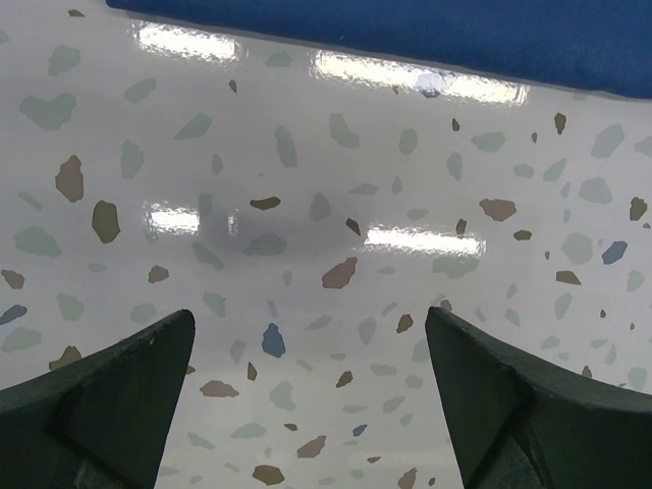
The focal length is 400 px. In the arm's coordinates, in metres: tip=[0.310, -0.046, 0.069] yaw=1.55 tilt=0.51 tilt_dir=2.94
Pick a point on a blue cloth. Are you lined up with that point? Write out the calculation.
Blue cloth: at (589, 45)
Spot straight below the gripper: (303, 257)
Error right in the image ≈ 0.128 m
Error up in the image ≈ 0.100 m
Image right, in the arm's axes = (cos(yaw), sin(yaw)) = (cos(1.55), sin(1.55)) = (0.021, 1.000)
Image up, in the arm's axes = (-sin(yaw), cos(yaw)) = (-1.000, 0.021)
Move = error right × image right + error up × image up = 0.128 × (0.021, 1.000) + 0.100 × (-1.000, 0.021) = (-0.097, 0.130) m
Target = tip + move = (0.310, -0.046) + (-0.097, 0.130) = (0.213, 0.084) m
Distance to move = √((-0.097)² + 0.130²) = 0.162 m
Lined up (within 0.02 m)? 0.162 ≥ 0.02, so no
